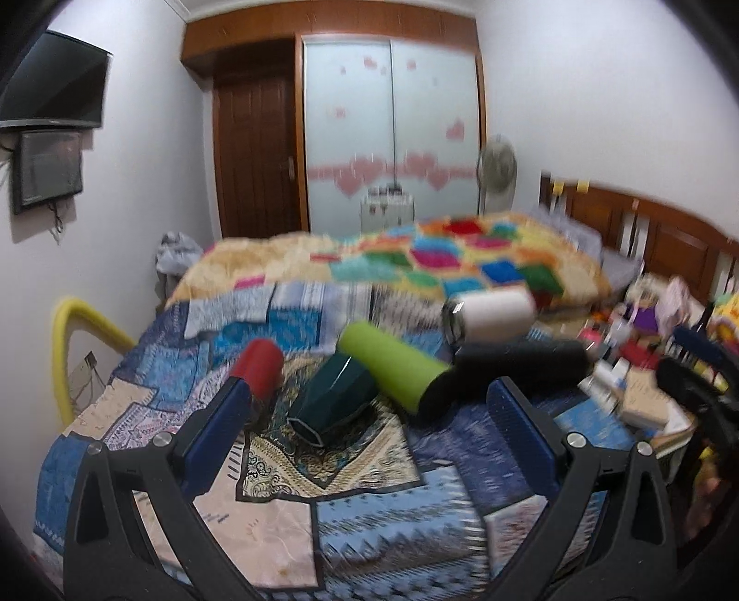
The spot at x=200, y=231 has a depth from the camera of 2.22 metres.
From the lens, the spot at x=560, y=180 is about 1.35 metres away.
Between the spot at x=560, y=452 and the spot at x=404, y=351, the one lying at greater depth is the spot at x=404, y=351.
The nearer to the camera, of the spot at x=187, y=173 and the spot at x=162, y=469, is the spot at x=162, y=469.
From where the picture was taken, the spot at x=431, y=170 is about 2.12 metres away.
